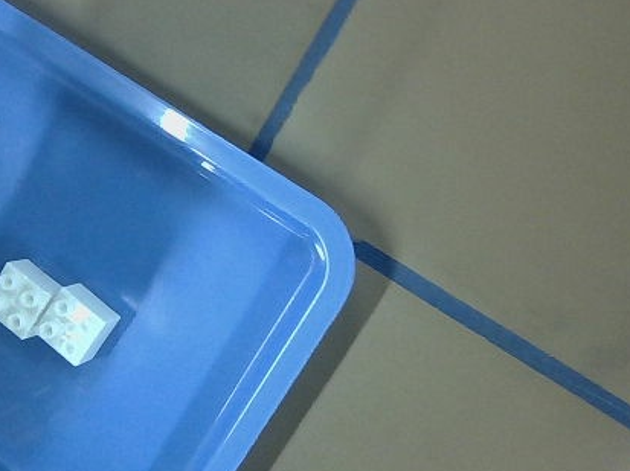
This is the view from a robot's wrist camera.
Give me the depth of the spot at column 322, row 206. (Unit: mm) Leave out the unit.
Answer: 336
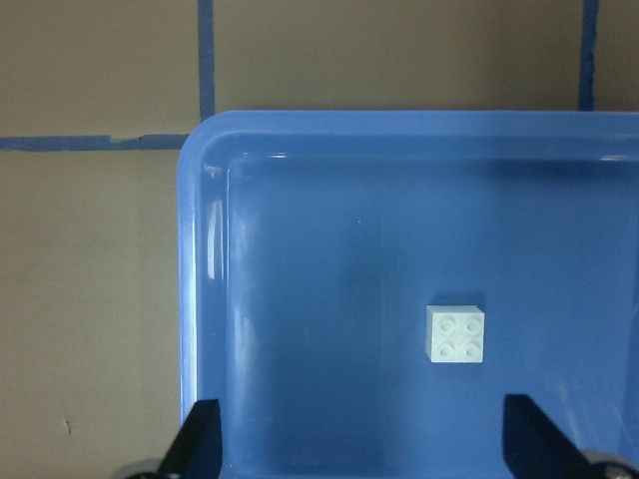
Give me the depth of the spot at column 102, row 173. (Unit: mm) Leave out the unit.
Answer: 303
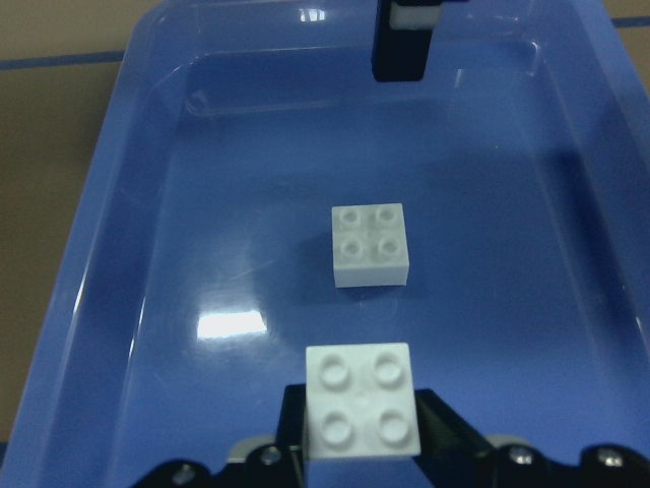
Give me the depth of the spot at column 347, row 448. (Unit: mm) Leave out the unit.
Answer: 131
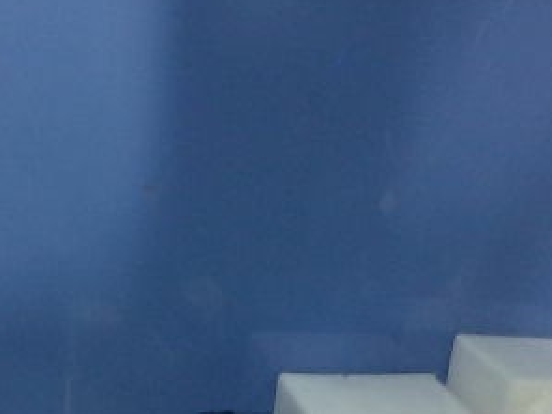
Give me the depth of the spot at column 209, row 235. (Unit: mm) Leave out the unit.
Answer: 156
